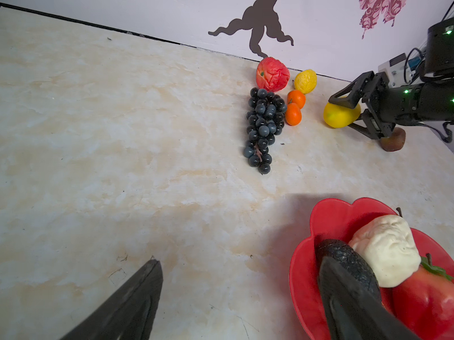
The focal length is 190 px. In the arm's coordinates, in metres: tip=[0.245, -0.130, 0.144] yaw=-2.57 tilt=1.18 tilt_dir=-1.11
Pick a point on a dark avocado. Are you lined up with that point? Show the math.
Dark avocado: at (333, 248)
Where the gripper would land if lowered vertically: (204, 302)
Error right in the image ≈ 0.135 m
Error up in the image ≈ 0.047 m
Image right, in the arm's axes = (cos(yaw), sin(yaw)) = (cos(-2.57), sin(-2.57)) = (-0.841, -0.541)
Image up, in the arm's axes = (-sin(yaw), cos(yaw)) = (0.541, -0.841)
Move = error right × image right + error up × image up = 0.135 × (-0.841, -0.541) + 0.047 × (0.541, -0.841) = (-0.088, -0.113) m
Goal = tip + move = (0.245, -0.130) + (-0.088, -0.113) = (0.157, -0.243) m
Length of the move = √((-0.088)² + (-0.113)²) = 0.143 m
Lined up (within 0.02 m)? 0.143 ≥ 0.02, so no
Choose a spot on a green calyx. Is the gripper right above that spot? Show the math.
Green calyx: at (435, 269)
Where the gripper would land if lowered vertically: (204, 302)
Error right in the image ≈ 0.269 m
Error up in the image ≈ 0.033 m
Image right, in the arm's axes = (cos(yaw), sin(yaw)) = (cos(-2.57), sin(-2.57)) = (-0.841, -0.541)
Image up, in the arm's axes = (-sin(yaw), cos(yaw)) = (0.541, -0.841)
Move = error right × image right + error up × image up = 0.269 × (-0.841, -0.541) + 0.033 × (0.541, -0.841) = (-0.208, -0.173) m
Goal = tip + move = (0.245, -0.130) + (-0.208, -0.173) = (0.037, -0.303) m
Length of the move = √((-0.208)² + (-0.173)²) = 0.271 m
Lined up (within 0.02 m)? 0.271 ≥ 0.02, so no
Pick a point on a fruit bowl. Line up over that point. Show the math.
Fruit bowl: at (336, 218)
Where the gripper would land if lowered vertically: (204, 302)
Error right in the image ≈ 0.165 m
Error up in the image ≈ 0.090 m
Image right, in the arm's axes = (cos(yaw), sin(yaw)) = (cos(-2.57), sin(-2.57)) = (-0.841, -0.541)
Image up, in the arm's axes = (-sin(yaw), cos(yaw)) = (0.541, -0.841)
Move = error right × image right + error up × image up = 0.165 × (-0.841, -0.541) + 0.090 × (0.541, -0.841) = (-0.090, -0.165) m
Goal = tip + move = (0.245, -0.130) + (-0.090, -0.165) = (0.155, -0.295) m
Length of the move = √((-0.090)² + (-0.165)²) = 0.188 m
Lined up already (within 0.02 m)? 0.188 ≥ 0.02, so no
